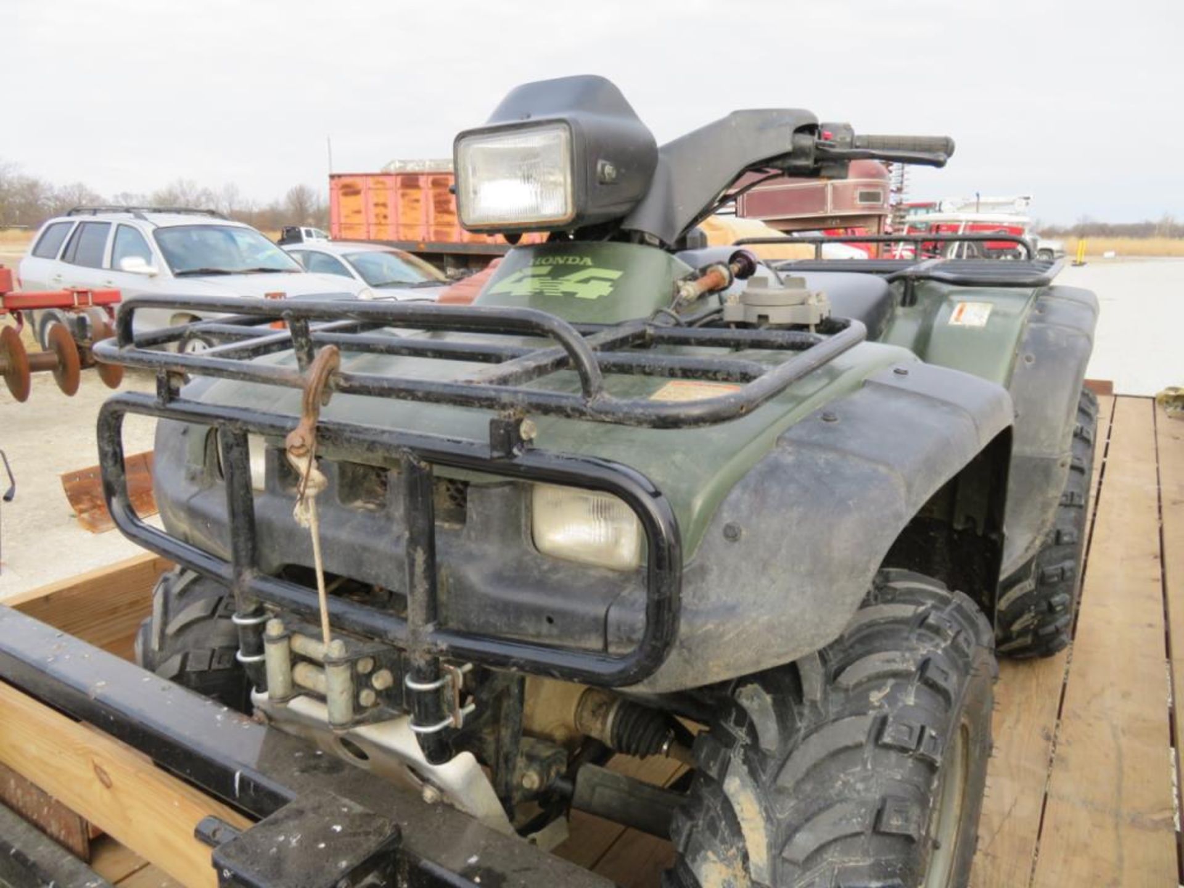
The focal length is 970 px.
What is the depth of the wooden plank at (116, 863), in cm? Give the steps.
Edges: (93, 841), (137, 872)
True size ≈ 12.6 cm
Apparent size = √((137 - 93)² + (872 - 841)²) = 54 px
Depth = focal length · true size / apparent size = 970 · 12.6 / 54 = 226.3 cm
